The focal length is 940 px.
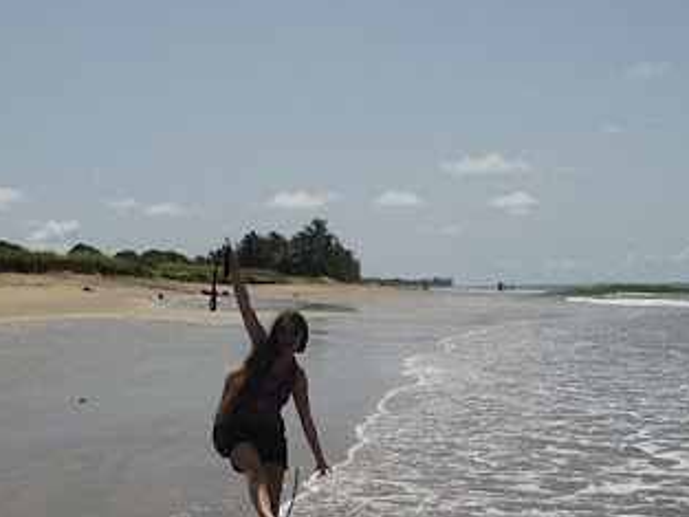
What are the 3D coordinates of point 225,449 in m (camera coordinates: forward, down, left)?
(6.22, 1.28, 0.79)

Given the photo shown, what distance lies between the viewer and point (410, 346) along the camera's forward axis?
25.9 meters

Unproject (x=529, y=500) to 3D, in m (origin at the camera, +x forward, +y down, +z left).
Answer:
(7.92, 2.09, -1.60)

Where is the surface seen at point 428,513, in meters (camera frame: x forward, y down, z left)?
(7.50, 2.08, -0.68)

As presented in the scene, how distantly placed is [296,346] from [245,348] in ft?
52.3

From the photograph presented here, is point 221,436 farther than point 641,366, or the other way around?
point 641,366

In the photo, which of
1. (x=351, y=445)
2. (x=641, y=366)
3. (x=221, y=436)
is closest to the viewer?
(x=221, y=436)

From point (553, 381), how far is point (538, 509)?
957 cm

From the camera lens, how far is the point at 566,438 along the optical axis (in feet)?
35.8

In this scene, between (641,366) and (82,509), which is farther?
(641,366)

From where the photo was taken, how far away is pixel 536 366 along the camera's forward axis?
65.7 feet

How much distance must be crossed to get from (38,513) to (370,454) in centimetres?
393

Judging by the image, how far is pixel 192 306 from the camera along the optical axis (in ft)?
141

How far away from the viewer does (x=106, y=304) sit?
128ft

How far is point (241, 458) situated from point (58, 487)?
2322 millimetres

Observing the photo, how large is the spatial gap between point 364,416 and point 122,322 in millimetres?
18309

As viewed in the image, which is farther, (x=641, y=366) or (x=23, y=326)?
(x=23, y=326)

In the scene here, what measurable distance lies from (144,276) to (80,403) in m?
54.6

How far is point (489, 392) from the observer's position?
15.2 metres

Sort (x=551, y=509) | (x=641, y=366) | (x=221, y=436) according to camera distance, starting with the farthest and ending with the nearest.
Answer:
1. (x=641, y=366)
2. (x=551, y=509)
3. (x=221, y=436)

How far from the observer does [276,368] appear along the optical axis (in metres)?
6.19

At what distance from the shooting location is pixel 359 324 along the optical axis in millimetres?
36596

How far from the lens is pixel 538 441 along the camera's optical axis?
35.3 feet
